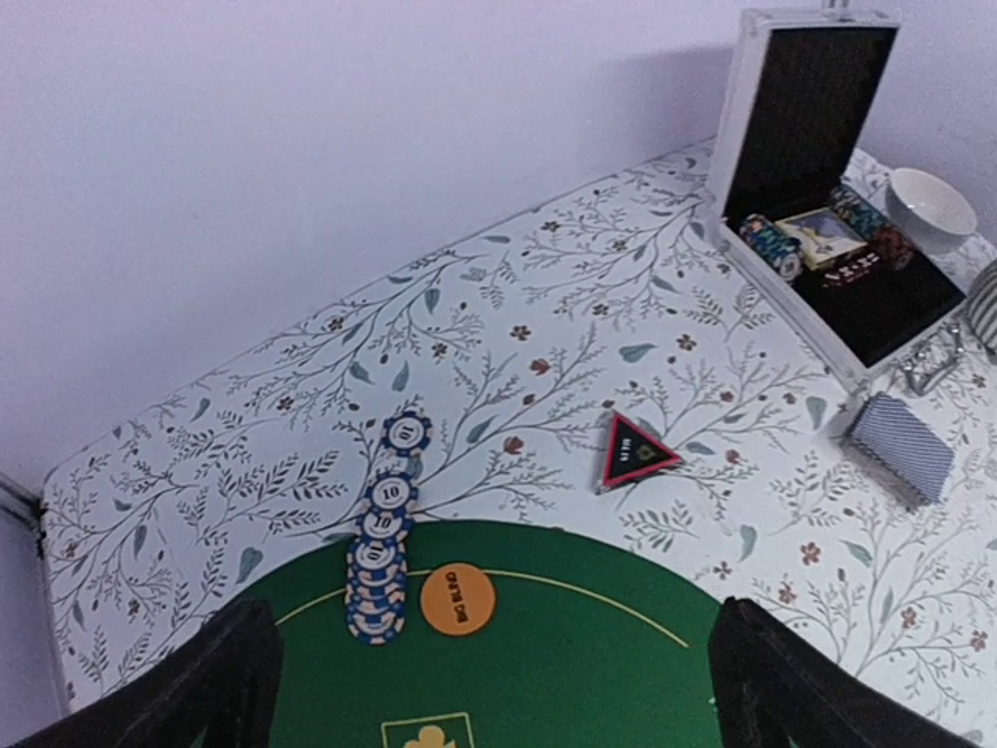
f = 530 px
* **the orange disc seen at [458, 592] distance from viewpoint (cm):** 32.3
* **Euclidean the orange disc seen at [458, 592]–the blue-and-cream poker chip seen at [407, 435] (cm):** 13.0
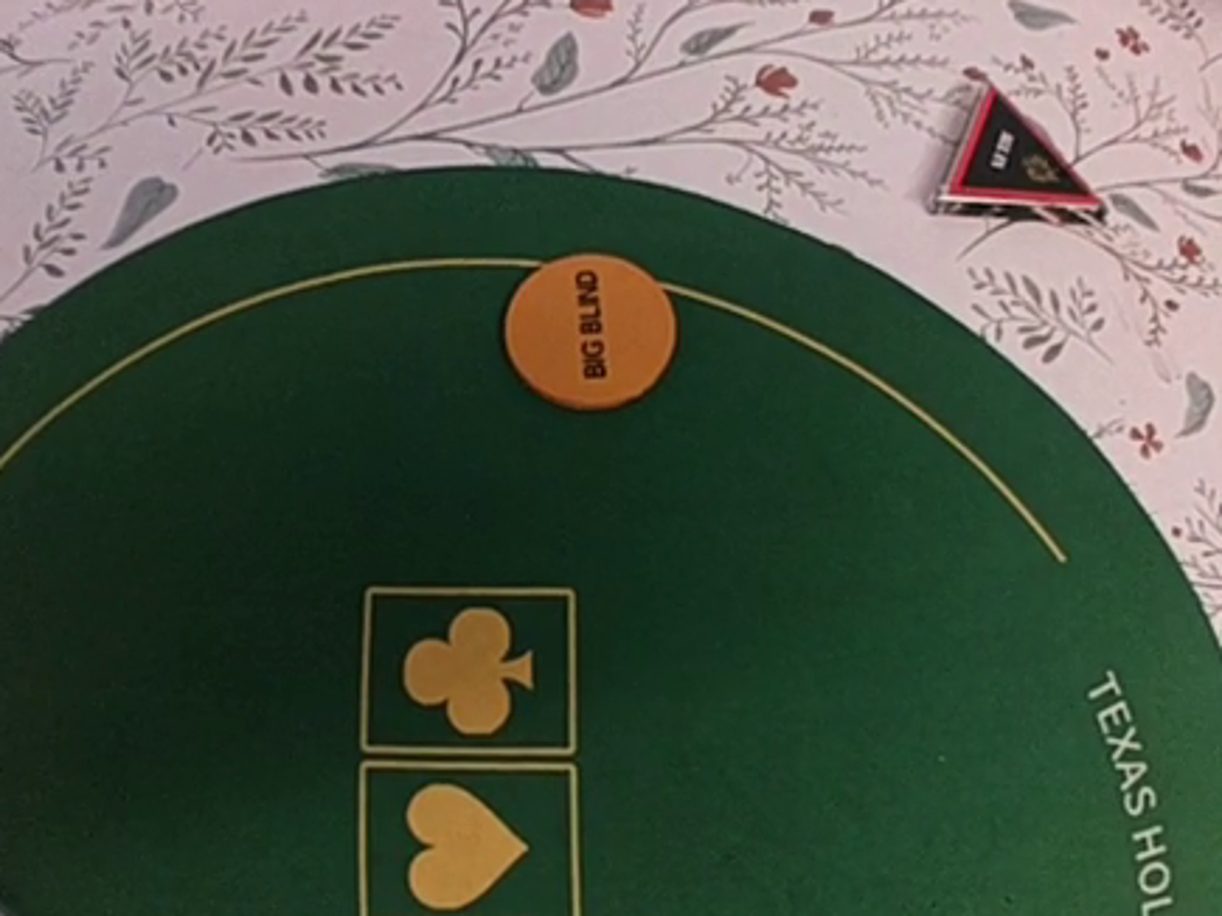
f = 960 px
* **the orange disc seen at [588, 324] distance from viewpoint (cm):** 26.7
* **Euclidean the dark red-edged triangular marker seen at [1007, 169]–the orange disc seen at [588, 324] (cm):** 15.4
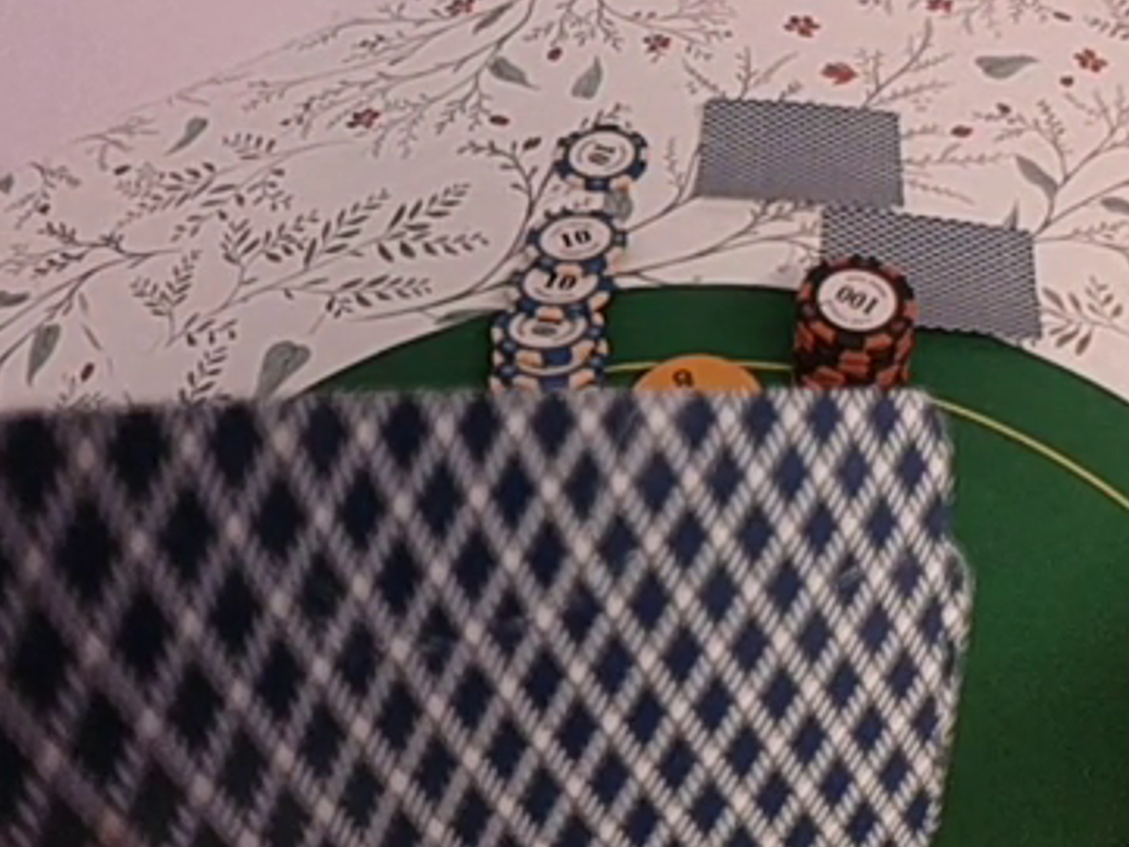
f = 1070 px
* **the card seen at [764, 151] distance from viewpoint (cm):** 43.9
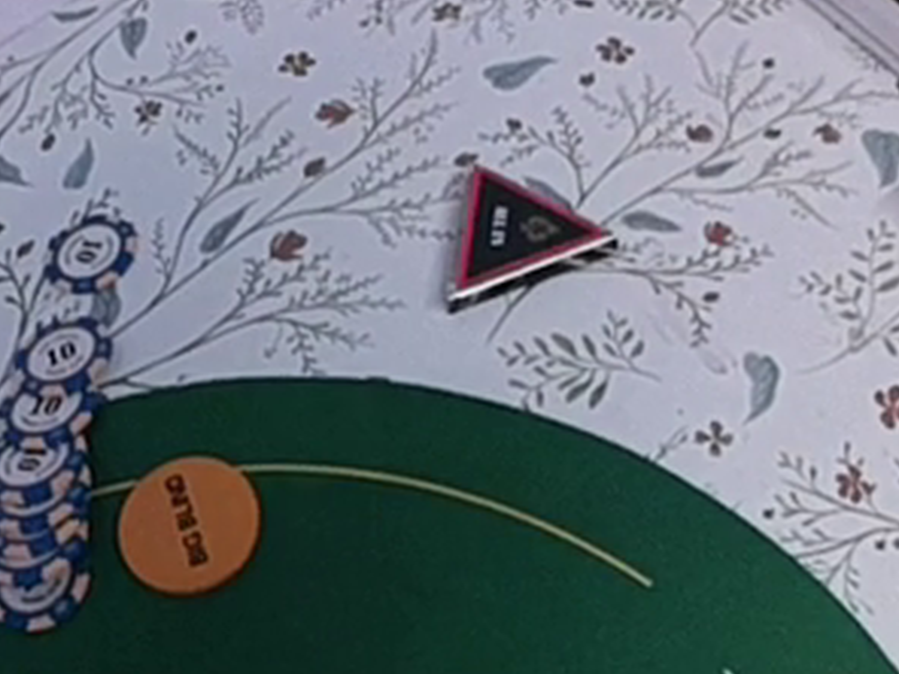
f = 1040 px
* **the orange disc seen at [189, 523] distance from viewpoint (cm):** 34.0
